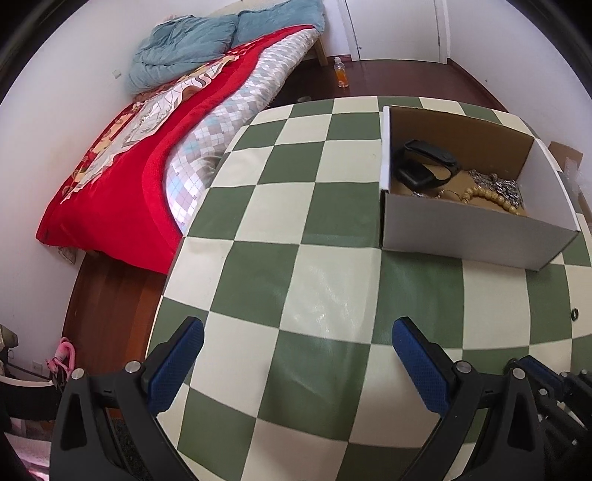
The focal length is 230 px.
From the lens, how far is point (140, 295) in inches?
33.45

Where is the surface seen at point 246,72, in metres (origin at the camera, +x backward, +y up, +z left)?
(-0.559, 0.523, 0.153)

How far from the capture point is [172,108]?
471 mm

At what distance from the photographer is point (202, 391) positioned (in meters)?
0.165

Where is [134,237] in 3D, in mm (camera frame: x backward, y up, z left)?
(-456, 12, 391)

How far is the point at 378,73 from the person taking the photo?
1.367 meters

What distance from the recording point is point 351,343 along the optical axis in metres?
0.158

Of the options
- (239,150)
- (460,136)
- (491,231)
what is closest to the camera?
(491,231)

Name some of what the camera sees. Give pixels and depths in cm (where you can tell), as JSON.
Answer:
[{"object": "black watch", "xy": [425, 162], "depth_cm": 21.7}, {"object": "white cardboard box", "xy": [470, 243], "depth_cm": 13.9}, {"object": "red cover", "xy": [120, 166], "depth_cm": 38.3}, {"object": "green-and-cream checked table", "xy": [295, 267], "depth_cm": 20.6}, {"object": "orange bottle", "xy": [341, 73], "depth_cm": 122.8}, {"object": "wooden bead bracelet", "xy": [485, 195]}]

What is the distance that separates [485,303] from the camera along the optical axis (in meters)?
0.136

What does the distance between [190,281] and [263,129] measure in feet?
0.897

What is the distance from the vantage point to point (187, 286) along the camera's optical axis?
0.230 metres

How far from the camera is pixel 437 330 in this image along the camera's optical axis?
142 mm

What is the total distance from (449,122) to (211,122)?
16.91 inches

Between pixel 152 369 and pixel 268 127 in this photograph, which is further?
pixel 268 127

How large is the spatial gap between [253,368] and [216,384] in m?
0.042

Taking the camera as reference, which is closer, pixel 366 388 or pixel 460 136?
pixel 366 388
